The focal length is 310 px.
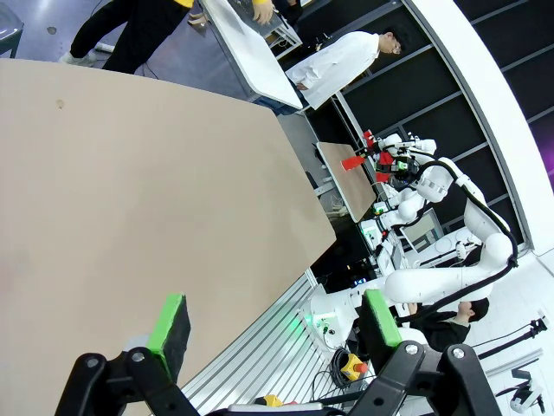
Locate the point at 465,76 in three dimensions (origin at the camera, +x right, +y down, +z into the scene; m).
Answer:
(2.161, -1.559, 2.898)

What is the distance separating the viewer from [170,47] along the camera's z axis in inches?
86.99

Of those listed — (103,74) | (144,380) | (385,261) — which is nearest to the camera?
(144,380)

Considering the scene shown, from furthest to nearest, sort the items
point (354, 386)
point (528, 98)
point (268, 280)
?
point (528, 98), point (354, 386), point (268, 280)

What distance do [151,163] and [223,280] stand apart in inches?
10.32

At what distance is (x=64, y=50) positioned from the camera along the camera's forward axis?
1332mm

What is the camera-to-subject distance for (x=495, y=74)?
2.734 metres

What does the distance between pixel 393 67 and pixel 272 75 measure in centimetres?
254.9

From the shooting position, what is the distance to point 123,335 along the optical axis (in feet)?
1.208

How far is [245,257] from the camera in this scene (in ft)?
2.240

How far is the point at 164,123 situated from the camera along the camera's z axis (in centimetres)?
63.9

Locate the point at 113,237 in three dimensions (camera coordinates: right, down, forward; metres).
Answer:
(-0.240, 0.035, 0.425)

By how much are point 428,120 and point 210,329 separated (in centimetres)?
365.2

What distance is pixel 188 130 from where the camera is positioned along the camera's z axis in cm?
70.2

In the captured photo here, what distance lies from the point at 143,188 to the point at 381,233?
1926mm

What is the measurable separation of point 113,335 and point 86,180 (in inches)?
9.14

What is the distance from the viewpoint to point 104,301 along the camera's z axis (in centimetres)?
36.9

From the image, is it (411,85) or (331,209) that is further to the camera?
(411,85)

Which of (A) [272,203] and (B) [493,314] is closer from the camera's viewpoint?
(A) [272,203]

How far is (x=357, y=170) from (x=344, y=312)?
196.0 cm

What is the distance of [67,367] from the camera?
0.921 feet

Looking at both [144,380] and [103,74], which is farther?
[103,74]

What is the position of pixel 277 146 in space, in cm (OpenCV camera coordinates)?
(0.6, -24.5, 113.0)
